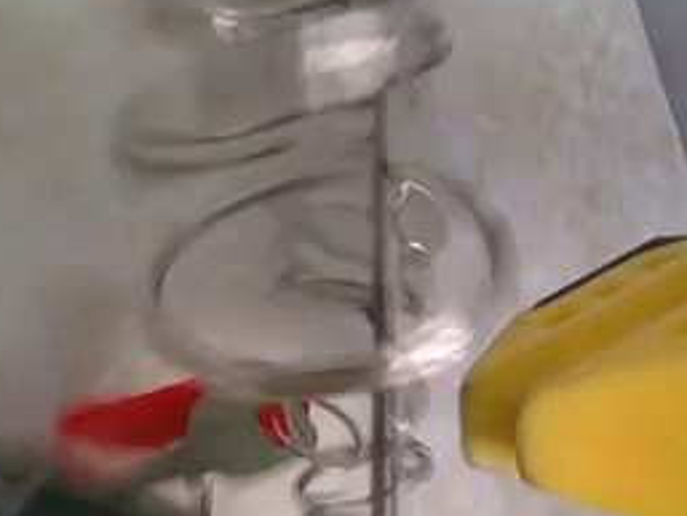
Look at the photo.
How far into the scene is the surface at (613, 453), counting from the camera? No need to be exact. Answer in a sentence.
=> The z-distance from the camera to the surface at (613, 453) is 6 in.
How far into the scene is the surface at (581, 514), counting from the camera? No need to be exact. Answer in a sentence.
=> The z-distance from the camera to the surface at (581, 514) is 14 in.
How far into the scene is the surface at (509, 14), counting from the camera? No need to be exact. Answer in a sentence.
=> The z-distance from the camera to the surface at (509, 14) is 17 in.
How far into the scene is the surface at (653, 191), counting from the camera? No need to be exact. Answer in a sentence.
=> The z-distance from the camera to the surface at (653, 191) is 21 in.
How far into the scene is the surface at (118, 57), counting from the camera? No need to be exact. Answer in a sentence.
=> The z-distance from the camera to the surface at (118, 57) is 10 in.
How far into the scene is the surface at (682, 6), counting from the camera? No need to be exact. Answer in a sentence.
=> The z-distance from the camera to the surface at (682, 6) is 26 in.
